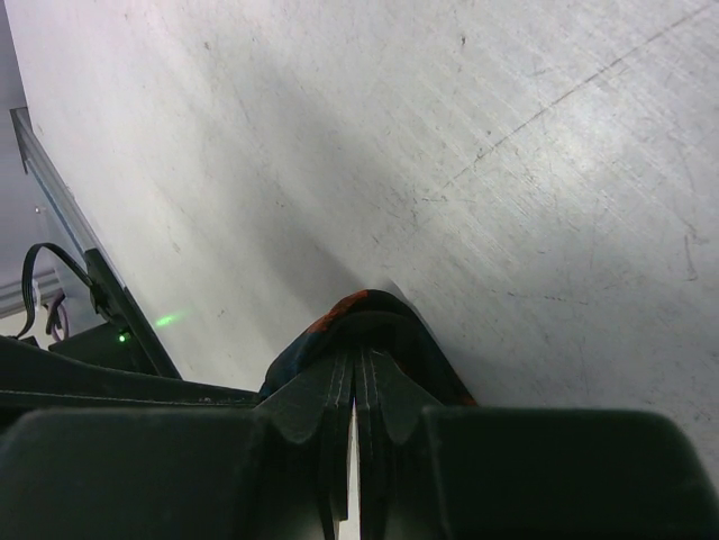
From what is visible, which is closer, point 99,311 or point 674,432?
point 674,432

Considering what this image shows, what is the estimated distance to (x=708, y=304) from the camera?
79 millimetres

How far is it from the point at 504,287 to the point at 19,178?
2.054ft

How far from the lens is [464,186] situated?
108 millimetres

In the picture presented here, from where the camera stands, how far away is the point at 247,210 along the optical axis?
18.8 cm

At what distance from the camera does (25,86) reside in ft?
1.36

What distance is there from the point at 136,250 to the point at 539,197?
1.010ft

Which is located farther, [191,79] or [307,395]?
[191,79]

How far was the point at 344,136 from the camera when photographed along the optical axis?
0.13 metres

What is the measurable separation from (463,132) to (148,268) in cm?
28.1

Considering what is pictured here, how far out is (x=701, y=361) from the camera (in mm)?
83

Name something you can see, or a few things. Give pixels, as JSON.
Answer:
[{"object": "tie", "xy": [371, 306]}]

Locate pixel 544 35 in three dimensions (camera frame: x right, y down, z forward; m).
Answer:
(0.036, -0.045, 0.084)

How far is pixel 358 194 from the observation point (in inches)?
5.33

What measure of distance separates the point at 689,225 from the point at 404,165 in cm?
6.5

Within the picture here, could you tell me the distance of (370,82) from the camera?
11.8cm

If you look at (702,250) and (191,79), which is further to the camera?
(191,79)

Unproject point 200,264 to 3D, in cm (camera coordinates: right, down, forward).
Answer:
(-8.7, -0.2, 24.6)
